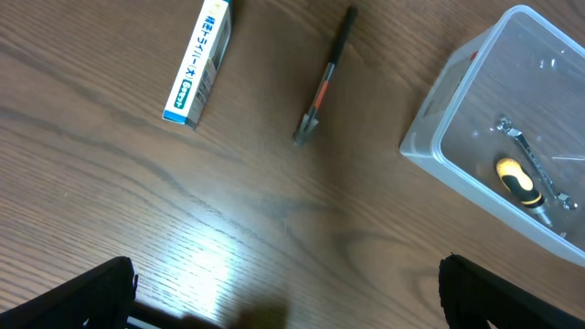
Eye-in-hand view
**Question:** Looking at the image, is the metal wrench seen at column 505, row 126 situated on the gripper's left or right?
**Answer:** right

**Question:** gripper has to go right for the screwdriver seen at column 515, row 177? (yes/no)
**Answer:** yes

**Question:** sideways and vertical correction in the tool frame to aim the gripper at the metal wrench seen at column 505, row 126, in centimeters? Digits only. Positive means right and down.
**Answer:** [28.9, 5.8]

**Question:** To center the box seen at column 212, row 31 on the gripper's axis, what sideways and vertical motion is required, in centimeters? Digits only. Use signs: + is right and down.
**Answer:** [-7.7, -6.3]

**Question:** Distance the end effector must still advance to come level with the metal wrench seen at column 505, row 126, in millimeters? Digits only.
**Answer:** 317

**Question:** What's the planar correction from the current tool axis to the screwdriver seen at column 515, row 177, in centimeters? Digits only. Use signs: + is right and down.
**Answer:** [28.6, 11.1]

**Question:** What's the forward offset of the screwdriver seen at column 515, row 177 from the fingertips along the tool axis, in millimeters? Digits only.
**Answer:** 266

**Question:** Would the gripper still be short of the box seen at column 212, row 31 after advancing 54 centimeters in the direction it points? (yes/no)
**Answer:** no

